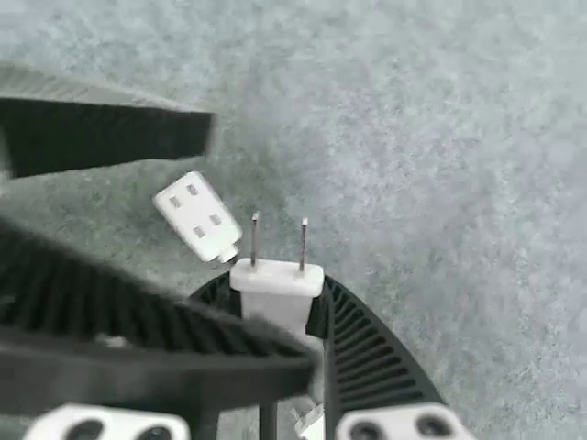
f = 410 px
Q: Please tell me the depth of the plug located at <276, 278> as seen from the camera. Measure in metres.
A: 0.128 m
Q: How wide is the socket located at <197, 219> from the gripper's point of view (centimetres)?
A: 3.4 cm
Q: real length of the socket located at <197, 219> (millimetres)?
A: 60 mm
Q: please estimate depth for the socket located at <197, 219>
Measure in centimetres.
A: 25.2 cm
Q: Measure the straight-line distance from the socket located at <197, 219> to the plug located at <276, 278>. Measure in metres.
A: 0.136 m
